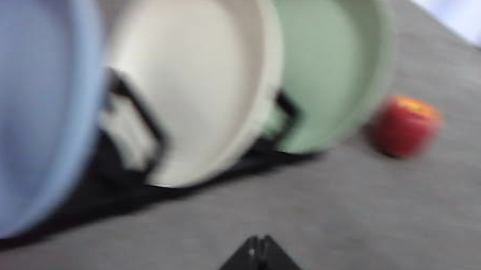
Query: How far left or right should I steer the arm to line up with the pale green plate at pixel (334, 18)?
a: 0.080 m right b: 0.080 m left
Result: a
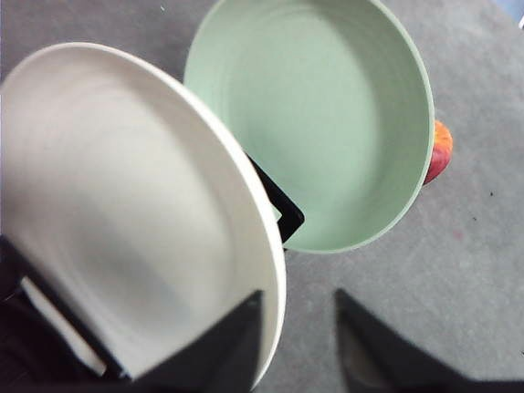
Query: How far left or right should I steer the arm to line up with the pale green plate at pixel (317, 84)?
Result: 0.013 m right
